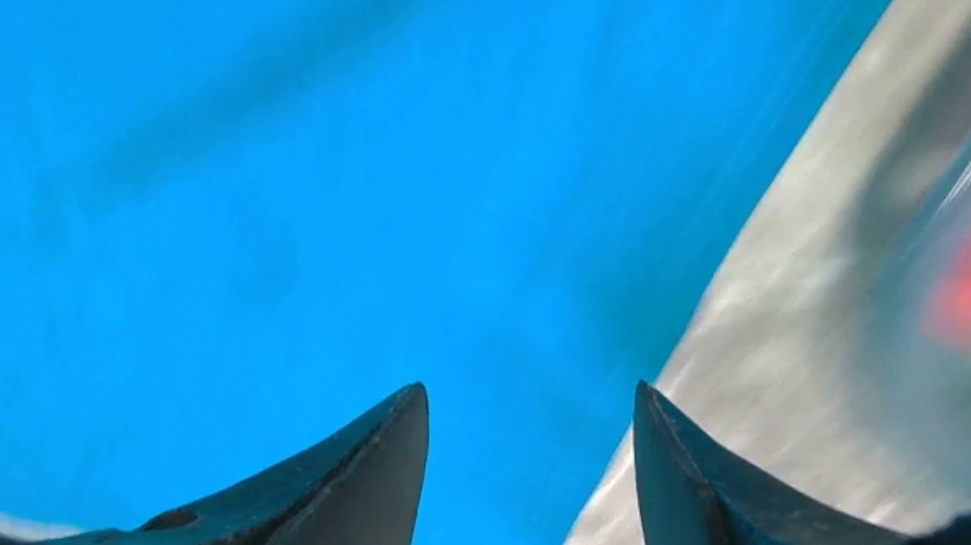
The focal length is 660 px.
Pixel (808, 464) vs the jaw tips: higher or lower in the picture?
lower
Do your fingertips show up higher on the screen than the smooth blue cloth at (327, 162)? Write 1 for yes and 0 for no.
0
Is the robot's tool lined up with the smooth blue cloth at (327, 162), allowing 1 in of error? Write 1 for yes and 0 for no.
0
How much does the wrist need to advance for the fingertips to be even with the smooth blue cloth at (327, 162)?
4.1 in
